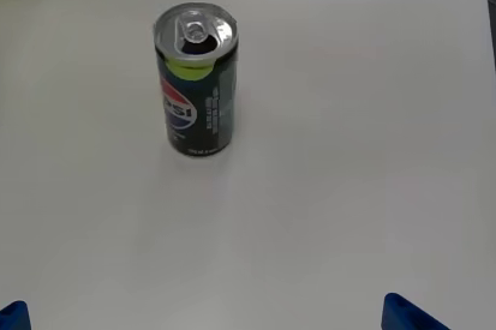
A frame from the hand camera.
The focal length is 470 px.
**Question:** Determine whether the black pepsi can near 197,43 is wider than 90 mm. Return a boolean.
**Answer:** False

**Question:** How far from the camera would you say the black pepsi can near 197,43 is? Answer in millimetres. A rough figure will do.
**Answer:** In this image, the depth of the black pepsi can near 197,43 is roughly 285 mm.

